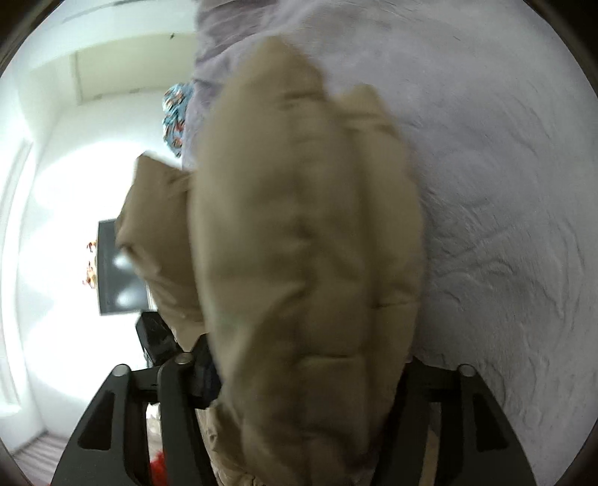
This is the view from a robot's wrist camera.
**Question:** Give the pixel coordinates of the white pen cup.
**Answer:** I don't see any white pen cup in this image.

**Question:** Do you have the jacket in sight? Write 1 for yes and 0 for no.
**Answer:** 1

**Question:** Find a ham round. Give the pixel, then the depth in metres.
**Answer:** I'd need a view that shows the ham round, and this one doesn't.

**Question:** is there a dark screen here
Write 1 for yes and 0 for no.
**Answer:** 1

